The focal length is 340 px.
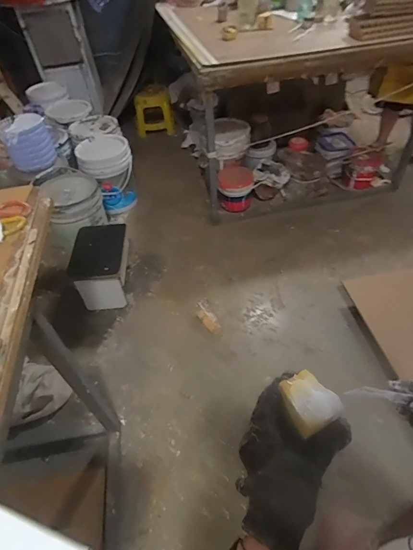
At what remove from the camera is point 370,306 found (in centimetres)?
150.8

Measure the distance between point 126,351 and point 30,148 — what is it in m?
1.13

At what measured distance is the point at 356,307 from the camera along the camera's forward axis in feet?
5.00

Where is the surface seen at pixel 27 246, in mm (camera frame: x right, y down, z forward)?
(-378, -59, 710)

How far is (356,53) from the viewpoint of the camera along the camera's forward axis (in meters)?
1.42

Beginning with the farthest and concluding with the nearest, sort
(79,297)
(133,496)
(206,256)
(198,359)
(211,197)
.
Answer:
1. (211,197)
2. (206,256)
3. (79,297)
4. (198,359)
5. (133,496)

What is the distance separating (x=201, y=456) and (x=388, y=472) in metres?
0.63

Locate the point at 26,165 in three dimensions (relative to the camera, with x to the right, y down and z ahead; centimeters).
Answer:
(-91.1, -55.3, 170.6)

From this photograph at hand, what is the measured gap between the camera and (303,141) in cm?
216.3

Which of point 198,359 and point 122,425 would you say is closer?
point 122,425

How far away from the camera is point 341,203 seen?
2019 mm

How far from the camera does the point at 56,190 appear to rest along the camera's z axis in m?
1.61

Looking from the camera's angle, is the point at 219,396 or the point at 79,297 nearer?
the point at 219,396

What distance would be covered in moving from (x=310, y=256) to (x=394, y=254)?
41.7cm

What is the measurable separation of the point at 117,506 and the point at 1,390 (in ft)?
2.73

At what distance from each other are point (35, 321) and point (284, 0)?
2112 millimetres

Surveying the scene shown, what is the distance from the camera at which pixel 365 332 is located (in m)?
1.50

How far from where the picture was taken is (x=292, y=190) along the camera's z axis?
6.606 ft

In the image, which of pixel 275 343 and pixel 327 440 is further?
pixel 275 343

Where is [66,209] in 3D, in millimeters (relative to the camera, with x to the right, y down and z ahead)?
(-641, -299, 1538)

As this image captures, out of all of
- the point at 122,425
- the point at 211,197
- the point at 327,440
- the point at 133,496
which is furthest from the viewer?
the point at 211,197

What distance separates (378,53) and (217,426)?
1671 millimetres

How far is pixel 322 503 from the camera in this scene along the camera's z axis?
41.40 inches
